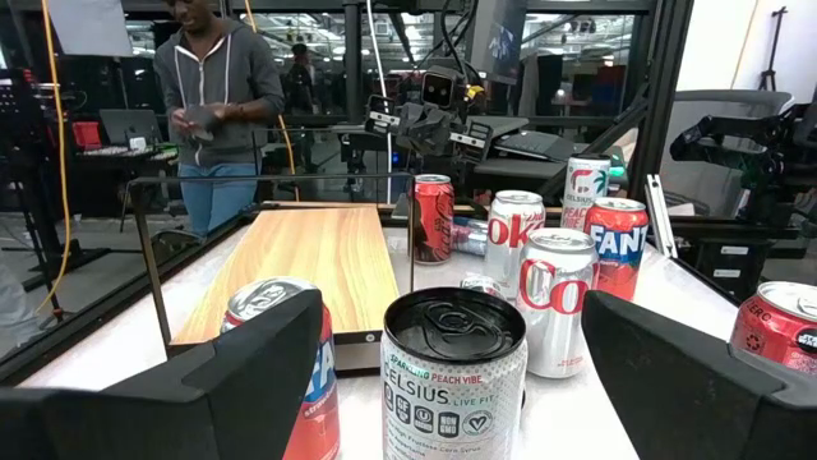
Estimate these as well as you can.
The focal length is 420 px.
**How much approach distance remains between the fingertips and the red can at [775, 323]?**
Measured along the approach axis, the fingertips are short of the red can at [775, 323] by 113 millimeters.

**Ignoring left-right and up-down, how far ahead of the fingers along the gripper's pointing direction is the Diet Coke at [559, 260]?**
Along the gripper's pointing direction, the Diet Coke at [559, 260] lies ahead of the fingertips by 199 millimeters.

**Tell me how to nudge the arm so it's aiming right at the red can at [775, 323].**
Pointing the fingers straight at the red can at [775, 323] calls for a shift of 204 millimeters right and 76 millimeters down.

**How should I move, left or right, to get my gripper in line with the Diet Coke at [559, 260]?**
In the photo, the Diet Coke at [559, 260] is found to the right of the gripper.

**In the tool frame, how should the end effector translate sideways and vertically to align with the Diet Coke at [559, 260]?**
Aligning the claw with the Diet Coke at [559, 260] in gripper coordinates takes 104 millimeters right and 72 millimeters down.

